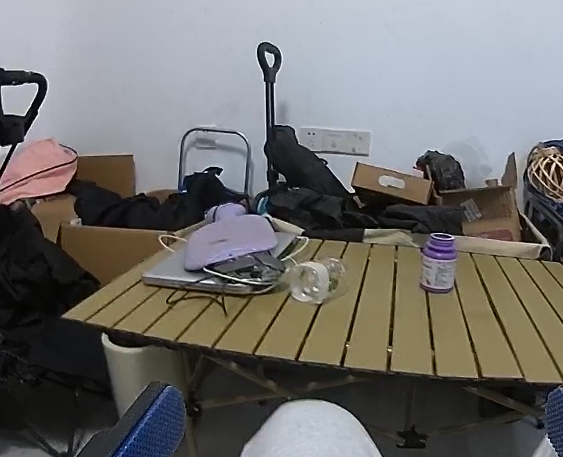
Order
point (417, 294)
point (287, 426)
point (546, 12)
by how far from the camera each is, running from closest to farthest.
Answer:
point (287, 426) → point (417, 294) → point (546, 12)

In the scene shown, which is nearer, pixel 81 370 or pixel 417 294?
pixel 417 294

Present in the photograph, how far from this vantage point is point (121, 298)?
0.698 meters

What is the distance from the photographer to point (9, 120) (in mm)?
984

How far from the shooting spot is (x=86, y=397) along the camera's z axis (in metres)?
1.106

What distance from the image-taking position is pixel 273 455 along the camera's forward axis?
0.332 m

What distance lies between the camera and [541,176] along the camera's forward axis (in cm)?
120.8

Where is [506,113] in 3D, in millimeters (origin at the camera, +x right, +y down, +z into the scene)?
(769, -423, 1311)

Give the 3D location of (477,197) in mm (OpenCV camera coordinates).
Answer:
(528, -90, 1074)

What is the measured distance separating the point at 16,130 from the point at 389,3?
1272 millimetres

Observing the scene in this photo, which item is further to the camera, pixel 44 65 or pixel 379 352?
pixel 44 65

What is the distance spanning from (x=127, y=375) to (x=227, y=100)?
1.052 metres

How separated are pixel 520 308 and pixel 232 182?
1.192m

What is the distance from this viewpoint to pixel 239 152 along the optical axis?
1.595m

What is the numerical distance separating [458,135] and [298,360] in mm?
1149

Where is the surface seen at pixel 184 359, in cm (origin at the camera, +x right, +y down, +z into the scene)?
(-17.1, 21.7, 69.0)

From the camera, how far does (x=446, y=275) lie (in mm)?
705

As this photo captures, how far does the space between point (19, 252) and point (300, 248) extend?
0.727m

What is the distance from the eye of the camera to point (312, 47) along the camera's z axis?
1.445 metres

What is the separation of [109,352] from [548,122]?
154.3 cm

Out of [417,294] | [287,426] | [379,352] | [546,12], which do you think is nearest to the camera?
[287,426]

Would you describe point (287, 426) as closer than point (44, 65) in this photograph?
Yes

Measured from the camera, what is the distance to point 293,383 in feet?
2.088
